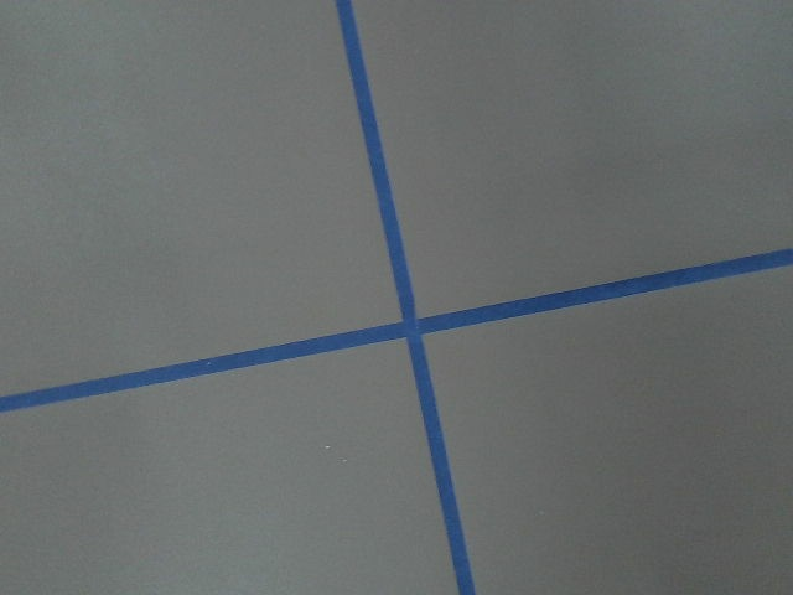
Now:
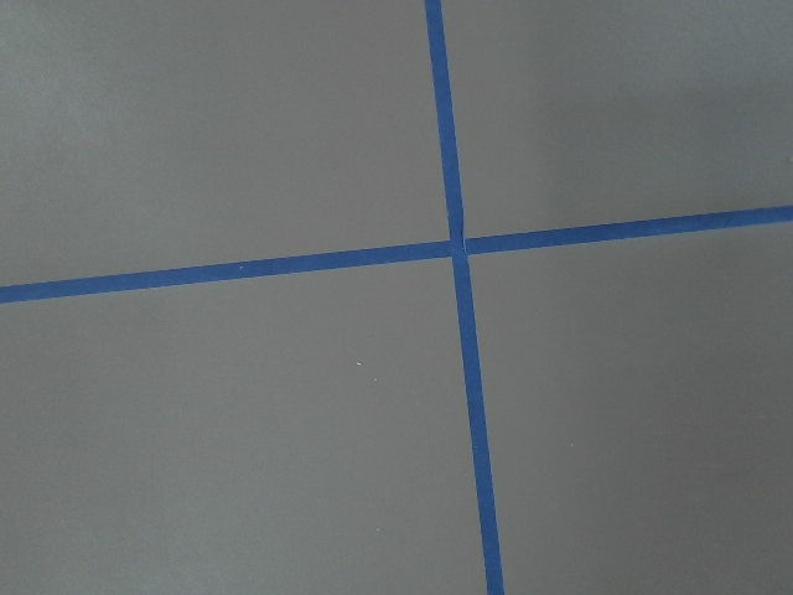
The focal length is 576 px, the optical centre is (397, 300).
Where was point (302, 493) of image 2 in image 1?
[283, 575]
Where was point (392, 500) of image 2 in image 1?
[368, 575]
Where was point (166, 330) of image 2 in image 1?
[144, 428]
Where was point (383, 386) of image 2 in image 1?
[351, 466]
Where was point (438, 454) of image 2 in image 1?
[409, 528]
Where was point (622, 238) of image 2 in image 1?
[571, 305]
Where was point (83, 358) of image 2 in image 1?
[71, 461]
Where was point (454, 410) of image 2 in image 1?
[421, 485]
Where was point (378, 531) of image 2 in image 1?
out of view
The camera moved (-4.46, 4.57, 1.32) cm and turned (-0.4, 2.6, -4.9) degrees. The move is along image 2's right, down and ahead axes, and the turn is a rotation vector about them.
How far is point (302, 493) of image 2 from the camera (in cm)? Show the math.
Same point in image 1: (283, 575)
Lens distortion: small
Without the rotation = (283, 575) rotated by (0.4, -2.6, 4.9) degrees = (233, 561)
Disparity in x = 233 − 302 = -69 px
Pixels from centre = 233 − 397 = -164 px
Depth = (focal length × move right − pixels from centre × move ahead) / disparity = (576 × (-4.46) − (-164) × 1.32) / (-69) = (-2568.96 − (-216.48)) / (-69) = -2352.48 / (-69) = 34.1 cm
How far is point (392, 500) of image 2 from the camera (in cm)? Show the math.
Same point in image 1: (368, 575)
Lens distortion: small
Without the rotation = (368, 575) rotated by (0.4, -2.6, 4.9) degrees = (319, 567)
Disparity in x = 319 − 392 = -73 px
Pixels from centre = 319 − 397 = -78 px
Depth = (focal length × move right − pixels from centre × move ahead) / disparity = (576 × (-4.46) − (-78) × 1.32) / (-73) = (-2568.96 − (-102.96)) / (-73) = -2466 / (-73) = 33.8 cm
